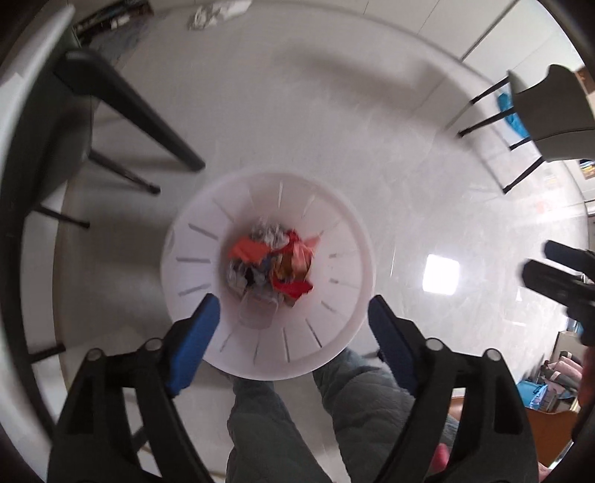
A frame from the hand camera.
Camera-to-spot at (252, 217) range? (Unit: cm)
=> 38.6
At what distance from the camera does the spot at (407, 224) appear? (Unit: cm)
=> 82.3
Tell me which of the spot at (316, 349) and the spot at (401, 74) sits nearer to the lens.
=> spot at (316, 349)
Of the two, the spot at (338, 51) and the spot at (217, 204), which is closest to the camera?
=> spot at (217, 204)
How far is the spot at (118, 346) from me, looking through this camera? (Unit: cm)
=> 72.7
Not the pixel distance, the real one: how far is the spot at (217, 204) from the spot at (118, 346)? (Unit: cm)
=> 97.1
